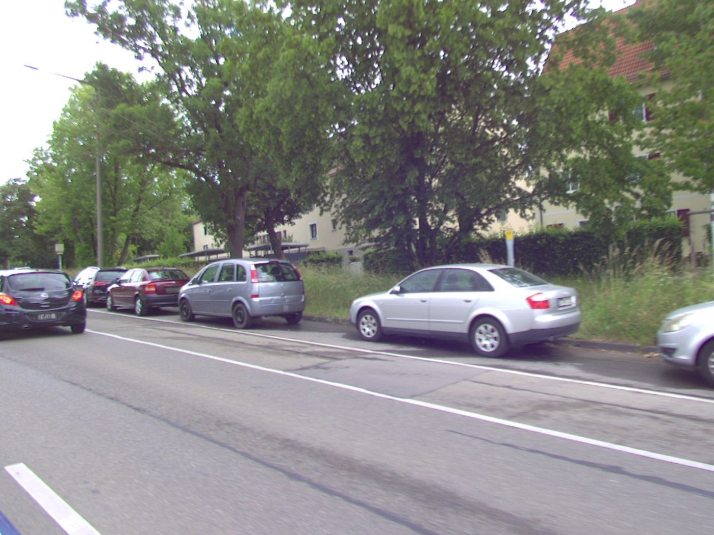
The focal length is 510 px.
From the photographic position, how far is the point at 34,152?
41.2m

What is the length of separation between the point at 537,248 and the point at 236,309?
13.2m

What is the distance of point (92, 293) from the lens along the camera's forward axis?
1098cm

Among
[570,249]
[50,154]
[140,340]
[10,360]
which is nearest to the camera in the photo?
[10,360]

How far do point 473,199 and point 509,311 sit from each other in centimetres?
793

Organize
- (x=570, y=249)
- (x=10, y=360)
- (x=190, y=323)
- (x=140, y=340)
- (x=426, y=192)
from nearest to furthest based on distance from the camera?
(x=10, y=360) < (x=140, y=340) < (x=190, y=323) < (x=426, y=192) < (x=570, y=249)

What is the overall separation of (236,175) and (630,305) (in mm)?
23499

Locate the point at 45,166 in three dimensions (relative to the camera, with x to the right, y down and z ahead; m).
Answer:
(-23.55, -7.44, 39.97)

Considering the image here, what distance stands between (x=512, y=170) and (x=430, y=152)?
3384mm

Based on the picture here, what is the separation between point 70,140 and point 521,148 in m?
35.9

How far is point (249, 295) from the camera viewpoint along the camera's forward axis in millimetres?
11657

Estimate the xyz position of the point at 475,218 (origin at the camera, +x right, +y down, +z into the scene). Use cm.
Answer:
(380, -151, 1609)

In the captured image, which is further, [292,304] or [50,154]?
[50,154]

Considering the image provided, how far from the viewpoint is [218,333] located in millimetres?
11307

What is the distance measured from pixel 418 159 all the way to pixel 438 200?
4.39ft

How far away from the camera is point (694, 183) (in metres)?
10.9

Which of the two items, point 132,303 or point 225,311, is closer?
point 225,311

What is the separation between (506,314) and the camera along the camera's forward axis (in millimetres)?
7516

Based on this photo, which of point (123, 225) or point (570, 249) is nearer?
point (570, 249)

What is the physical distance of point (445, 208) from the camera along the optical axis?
51.7 feet

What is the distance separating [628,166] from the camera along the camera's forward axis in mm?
13288

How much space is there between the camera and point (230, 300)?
1205 centimetres

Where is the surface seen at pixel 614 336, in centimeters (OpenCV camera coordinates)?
(435, 114, 837)
